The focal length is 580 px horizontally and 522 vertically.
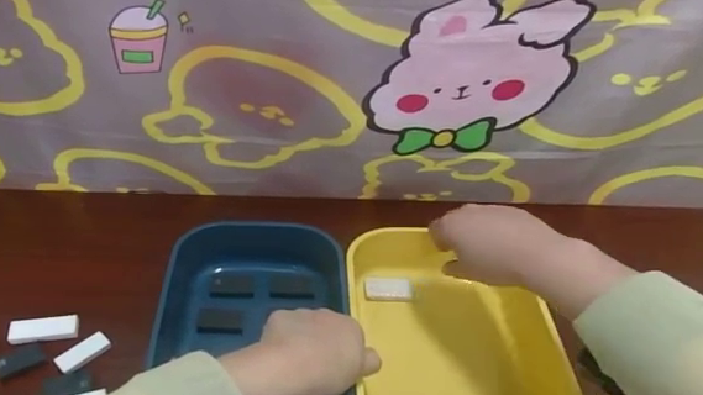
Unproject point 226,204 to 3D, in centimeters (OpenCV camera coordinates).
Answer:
(-15.8, 1.0, 73.0)

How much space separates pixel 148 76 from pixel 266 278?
26.0 cm

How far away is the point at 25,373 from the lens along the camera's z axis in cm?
48.7

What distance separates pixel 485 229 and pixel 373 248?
160 millimetres

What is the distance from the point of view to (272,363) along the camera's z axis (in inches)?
14.50

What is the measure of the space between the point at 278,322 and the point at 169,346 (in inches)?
5.93

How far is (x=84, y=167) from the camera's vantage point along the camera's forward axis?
0.665 m

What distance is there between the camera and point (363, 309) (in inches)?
23.22

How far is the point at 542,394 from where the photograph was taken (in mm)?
529

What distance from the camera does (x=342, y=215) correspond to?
749 mm

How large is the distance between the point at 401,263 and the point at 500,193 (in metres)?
0.193

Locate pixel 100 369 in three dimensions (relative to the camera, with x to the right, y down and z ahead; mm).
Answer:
(-225, 175, 494)

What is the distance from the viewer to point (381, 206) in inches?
29.80

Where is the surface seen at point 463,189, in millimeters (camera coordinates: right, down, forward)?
(126, -10, 723)

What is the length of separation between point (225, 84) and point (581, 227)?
1.578 feet

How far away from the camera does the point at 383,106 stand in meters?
0.599

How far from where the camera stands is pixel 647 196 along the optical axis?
740 millimetres
